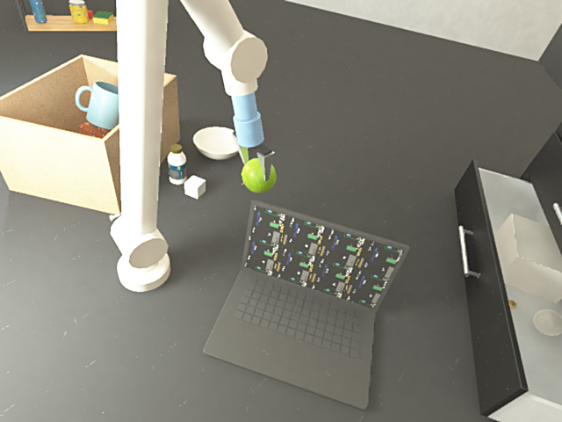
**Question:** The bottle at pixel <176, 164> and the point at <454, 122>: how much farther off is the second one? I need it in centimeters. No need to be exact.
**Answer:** roughly 65 cm

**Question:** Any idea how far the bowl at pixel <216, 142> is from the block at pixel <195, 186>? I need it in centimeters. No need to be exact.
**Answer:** roughly 29 cm

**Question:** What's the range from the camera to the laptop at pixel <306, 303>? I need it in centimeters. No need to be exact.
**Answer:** roughly 77 cm

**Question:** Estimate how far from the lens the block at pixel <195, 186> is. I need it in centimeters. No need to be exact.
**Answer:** roughly 97 cm

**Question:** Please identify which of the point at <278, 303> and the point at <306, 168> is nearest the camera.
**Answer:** the point at <278, 303>

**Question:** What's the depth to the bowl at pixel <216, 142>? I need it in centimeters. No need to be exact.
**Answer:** roughly 120 cm

